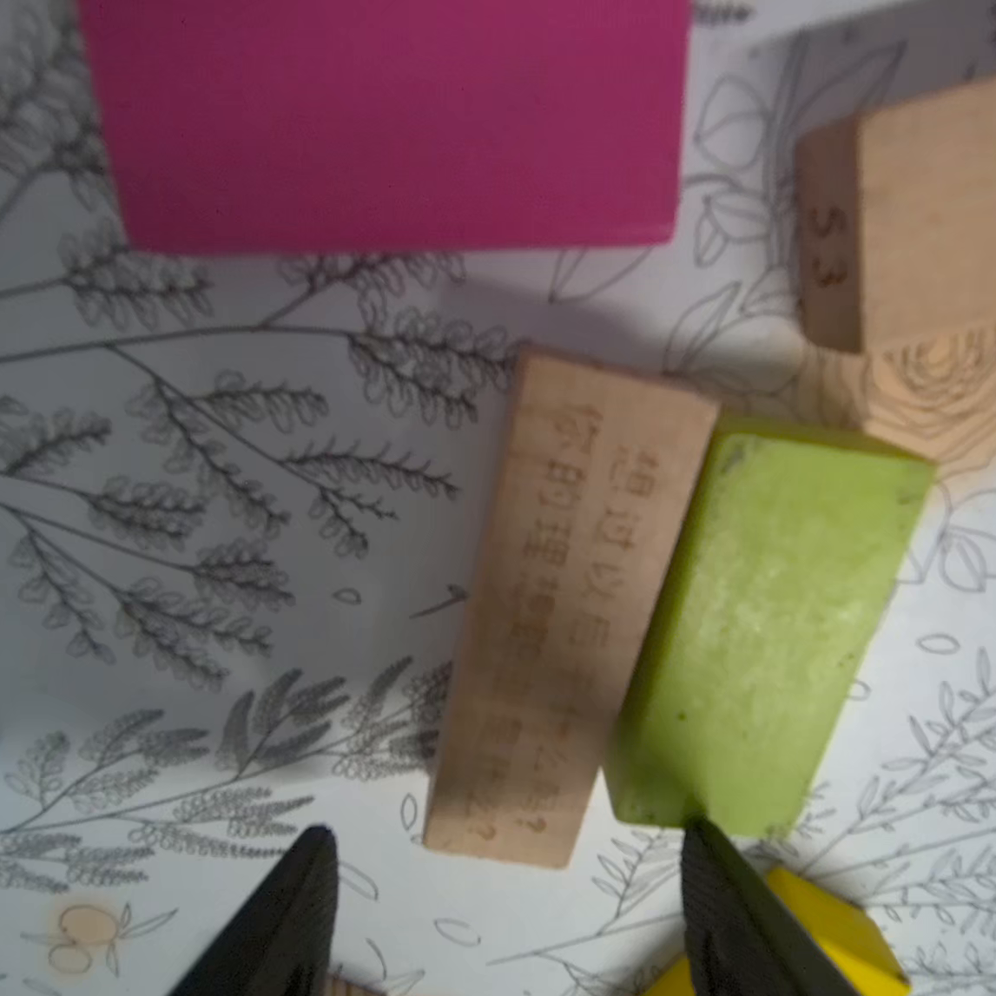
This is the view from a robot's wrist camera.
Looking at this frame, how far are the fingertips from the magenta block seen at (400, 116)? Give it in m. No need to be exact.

0.10

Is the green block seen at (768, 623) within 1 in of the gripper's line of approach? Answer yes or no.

No

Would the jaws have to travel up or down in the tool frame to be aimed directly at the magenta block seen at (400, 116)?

up

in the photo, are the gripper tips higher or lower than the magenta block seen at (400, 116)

Lower

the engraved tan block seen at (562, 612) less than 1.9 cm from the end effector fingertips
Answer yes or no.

No

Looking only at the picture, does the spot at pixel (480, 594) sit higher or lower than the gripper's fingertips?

Higher

